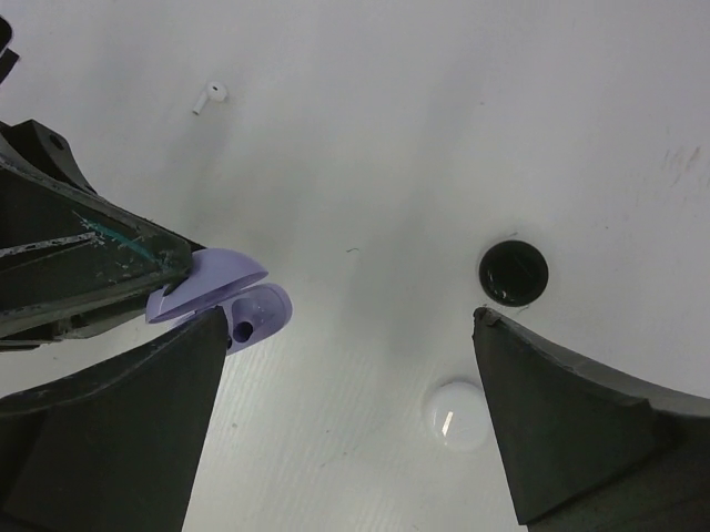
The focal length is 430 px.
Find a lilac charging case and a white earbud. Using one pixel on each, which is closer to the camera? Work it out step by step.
Lilac charging case: at (223, 277), depth ≈ 14.9 cm
White earbud: at (215, 91), depth ≈ 34.5 cm
Compare the depths: 14.9 < 34.5
Closer to the camera: lilac charging case
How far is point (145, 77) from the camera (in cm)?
35.5
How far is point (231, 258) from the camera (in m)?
0.152
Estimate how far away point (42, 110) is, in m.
0.355
